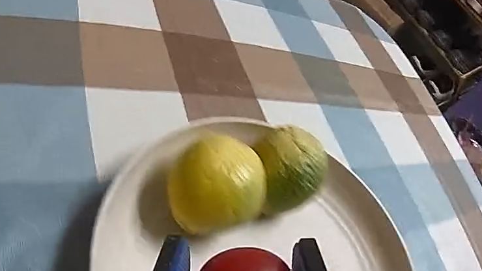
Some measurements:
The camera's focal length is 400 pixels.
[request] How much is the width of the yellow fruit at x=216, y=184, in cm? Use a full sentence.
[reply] A grasp on the yellow fruit at x=216, y=184 requires a jaw opening of about 5.5 centimetres.
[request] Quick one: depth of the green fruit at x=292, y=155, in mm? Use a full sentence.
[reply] From where the picture was taken, the green fruit at x=292, y=155 is about 248 millimetres away.
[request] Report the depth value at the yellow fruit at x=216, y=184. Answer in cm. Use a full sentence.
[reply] Seen from the camera, the yellow fruit at x=216, y=184 lies at a depth of 20.8 centimetres.
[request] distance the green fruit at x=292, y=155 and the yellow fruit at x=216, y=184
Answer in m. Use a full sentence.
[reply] Measured in 3D, the distance from the green fruit at x=292, y=155 to the yellow fruit at x=216, y=184 is 0.062 metres.
